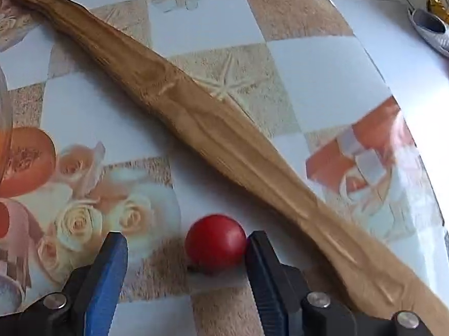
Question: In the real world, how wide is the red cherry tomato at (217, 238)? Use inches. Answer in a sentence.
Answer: The span of the red cherry tomato at (217, 238) from edge to edge is 0.9 in.

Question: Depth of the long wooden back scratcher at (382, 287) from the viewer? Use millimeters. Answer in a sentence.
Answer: The estimated depth of the long wooden back scratcher at (382, 287) from the camera is 103 mm.

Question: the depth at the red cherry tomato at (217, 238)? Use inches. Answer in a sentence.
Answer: The range from the camera to the red cherry tomato at (217, 238) is 4.3 in.

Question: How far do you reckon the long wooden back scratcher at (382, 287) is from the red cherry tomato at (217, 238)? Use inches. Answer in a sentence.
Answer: The long wooden back scratcher at (382, 287) and the red cherry tomato at (217, 238) are 2.9 in apart.

